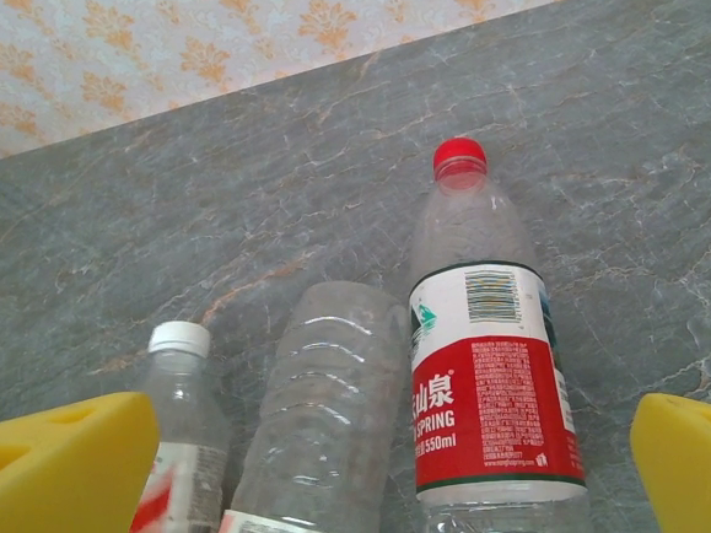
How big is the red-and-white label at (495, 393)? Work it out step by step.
Real span ≈ 8.9 cm
Edges: (489, 263), (500, 480)
Span in pixels = √((500 - 489)² + (480 - 263)²) = 217 px
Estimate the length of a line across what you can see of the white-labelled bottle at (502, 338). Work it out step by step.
Real span ≈ 6.2 cm
Edges: (412, 353), (553, 330)
Span in pixels = √((553 - 412)² + (353 - 330)²) = 143 px
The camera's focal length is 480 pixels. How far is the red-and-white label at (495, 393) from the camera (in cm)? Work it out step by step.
Depth = focal length · real span / span in pixels = 480 · 8.9 / 217 = 19.7 cm
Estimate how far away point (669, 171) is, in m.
0.283
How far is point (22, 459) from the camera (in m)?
0.066
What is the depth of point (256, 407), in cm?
27.9
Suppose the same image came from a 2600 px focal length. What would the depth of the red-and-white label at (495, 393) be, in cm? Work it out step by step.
Depth = focal length · real span / span in pixels = 2600 · 8.9 / 217 = 106.6 cm
